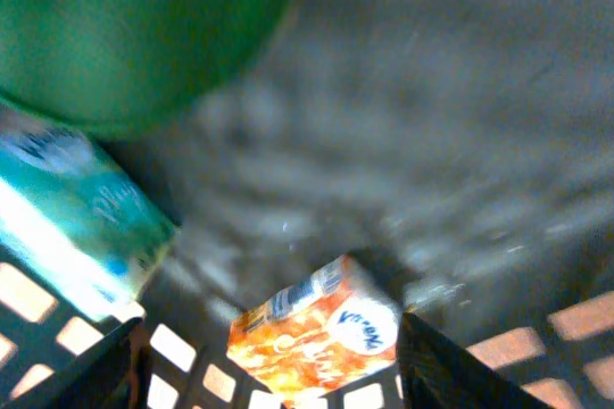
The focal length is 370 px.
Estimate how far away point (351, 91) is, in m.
0.135
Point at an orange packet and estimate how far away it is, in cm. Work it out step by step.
Pixel: (313, 341)
Endpoints: (287, 288), (343, 384)
Span in the image = sqrt((343 - 287)**2 + (384 - 288)**2) = 111 px
True span ~ 5.0 cm
Depth = focal length * true span / span in the image = 370 * 5.0 / 111 = 16.7 cm
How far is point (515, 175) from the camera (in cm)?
14.1
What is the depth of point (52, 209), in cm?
12.2
